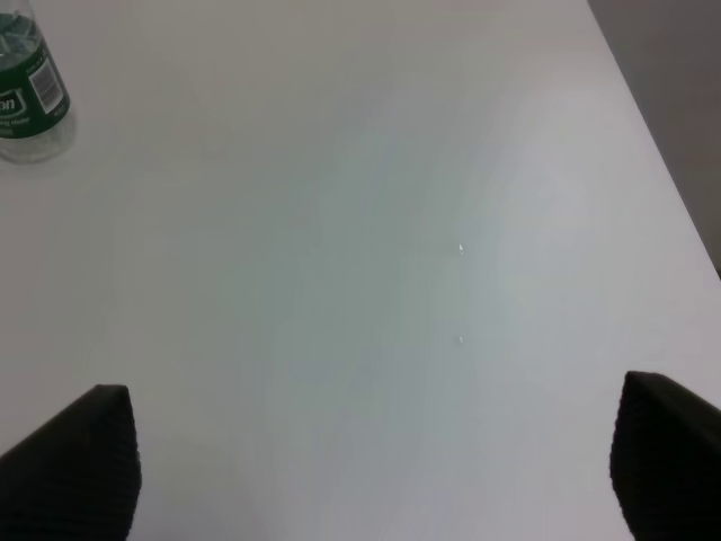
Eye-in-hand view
1. Along the gripper's pointing direction, how far is the fingertip plane from the bottle (centimeters)?
34.1cm
2. The gripper needs to line up with the bottle; what side-to-side move does that take (centimeters)?
left by 20.6cm
3. Looking through the gripper camera, what's the vertical distance between the gripper's aim line and the bottle (centimeters)?
up by 0.3cm
